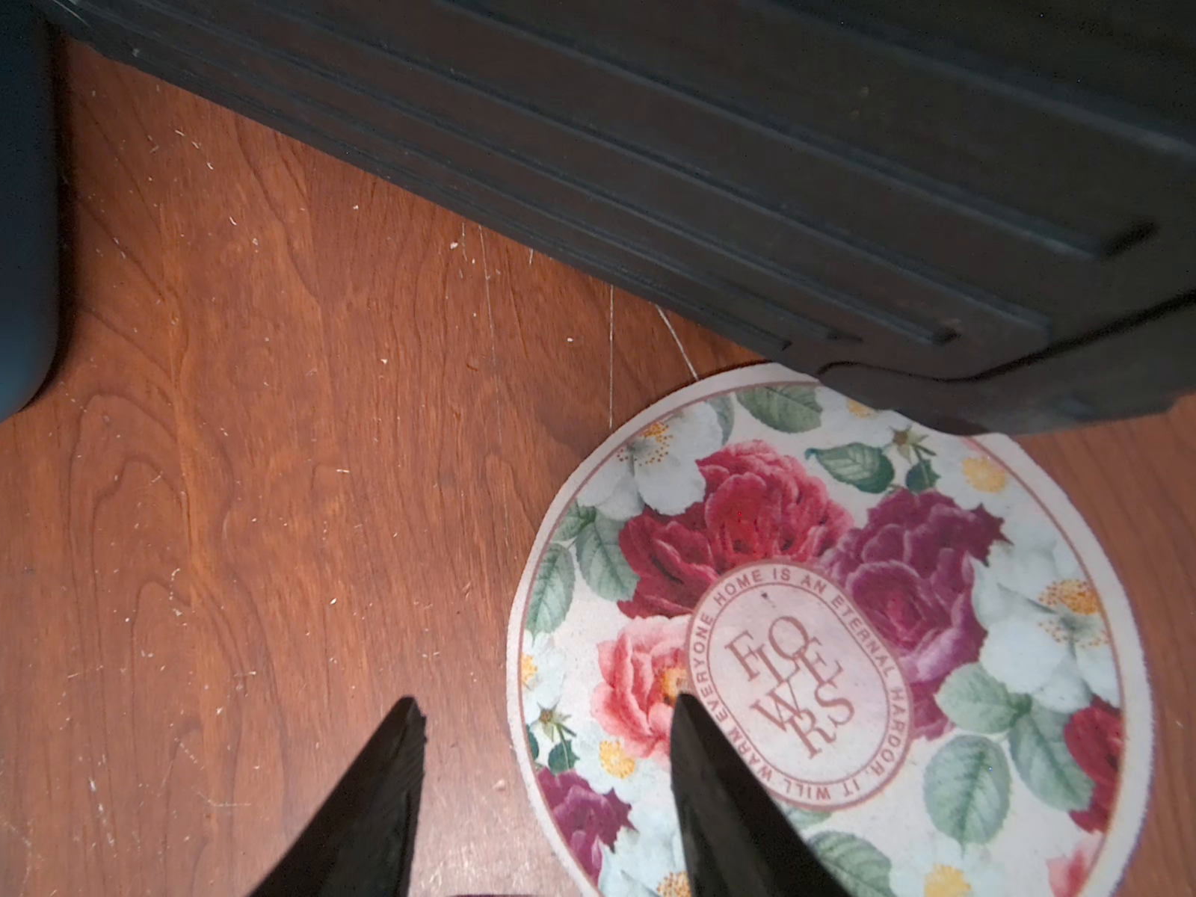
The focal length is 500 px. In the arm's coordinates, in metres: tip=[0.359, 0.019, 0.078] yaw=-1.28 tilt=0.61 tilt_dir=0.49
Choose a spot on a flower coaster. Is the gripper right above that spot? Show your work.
Flower coaster: at (945, 581)
Going straight down, the gripper lands at: (583, 641)
Offset right in the picture: about 0.108 m
Offset up in the picture: about 0.020 m
Picture right, in the arm's axes = (cos(yaw), sin(yaw)) = (cos(-1.28), sin(-1.28)) = (0.287, -0.958)
Picture up, in the arm's axes = (-sin(yaw), cos(yaw)) = (0.958, 0.287)
Move = offset right * picture right + offset up * picture up = 0.108 * (0.287, -0.958) + 0.020 * (0.958, 0.287) = (0.050, -0.098) m
Goal = tip + move = (0.359, 0.019) + (0.050, -0.098) = (0.409, -0.079) m
Distance to move = sqrt(0.050^2 + (-0.098)^2) = 0.110 m
Lined up (within 0.02 m)? 0.110 >= 0.02, so no
